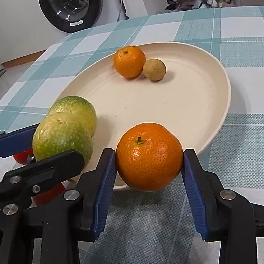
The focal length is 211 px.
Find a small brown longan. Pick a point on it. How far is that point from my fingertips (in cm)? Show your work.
Where the fingertips would meet: pixel (150, 163), depth: about 12.9 cm
Small brown longan: pixel (154, 70), depth: about 23.4 cm
Forward = object depth - fingertip depth = 23.4 - 12.9 = 10.5 cm
Right of the fingertips: about 0.6 cm
Down from the fingertips: about -7.6 cm
Straight-line distance = sqrt(forward^2 + right^2 + down^2) = sqrt(10.5^2 + 0.6^2 + (-7.6)^2) = 13.0 cm
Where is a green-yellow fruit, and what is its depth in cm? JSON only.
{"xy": [79, 108], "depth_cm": 18.9}
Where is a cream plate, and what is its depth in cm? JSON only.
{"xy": [172, 104], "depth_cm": 21.2}
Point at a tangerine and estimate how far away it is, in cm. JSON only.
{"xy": [128, 62], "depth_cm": 24.5}
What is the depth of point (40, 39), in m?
1.543
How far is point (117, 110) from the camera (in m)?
0.229
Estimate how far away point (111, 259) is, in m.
0.120
